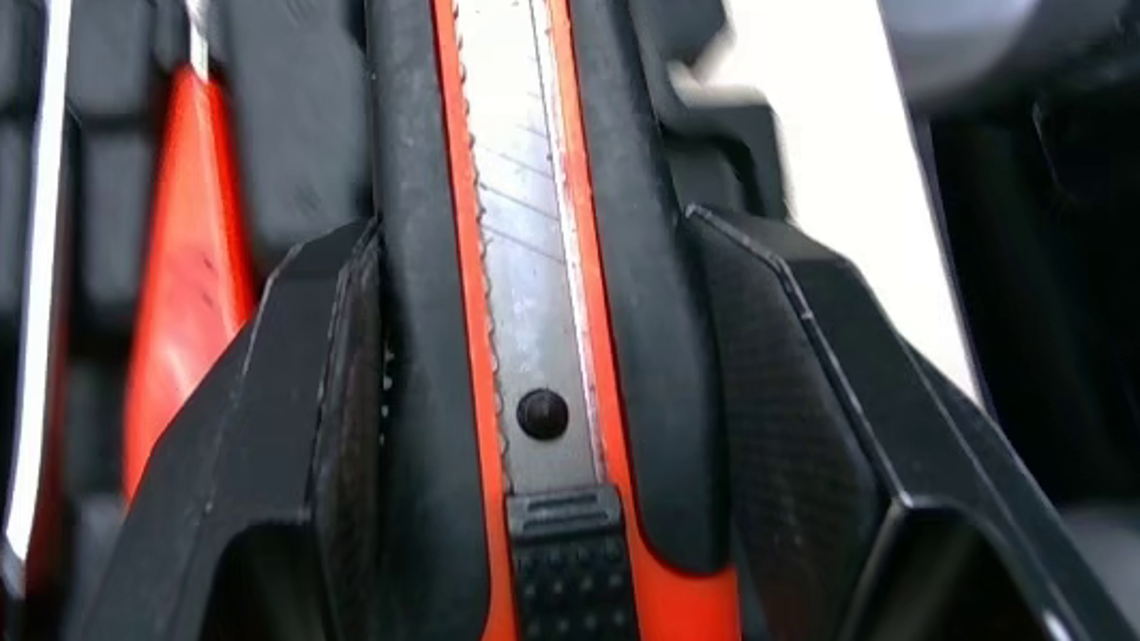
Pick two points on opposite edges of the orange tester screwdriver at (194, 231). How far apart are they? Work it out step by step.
Actual span ~ 1.2 cm
Opposite edges: (153, 226), (246, 239)
Apparent span = sqrt((246 - 153)**2 + (239 - 226)**2) = 94 px
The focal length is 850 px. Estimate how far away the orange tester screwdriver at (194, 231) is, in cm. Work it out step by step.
Distance = focal length * actual span / apparent span = 850 * 1.2 / 94 = 10.9 cm
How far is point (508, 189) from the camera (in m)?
0.10
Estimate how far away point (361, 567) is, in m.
0.07
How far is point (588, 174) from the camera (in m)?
0.10
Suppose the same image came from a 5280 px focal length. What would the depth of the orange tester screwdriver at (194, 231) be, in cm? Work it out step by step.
Distance = focal length * actual span / apparent span = 5280 * 1.2 / 94 = 67.4 cm
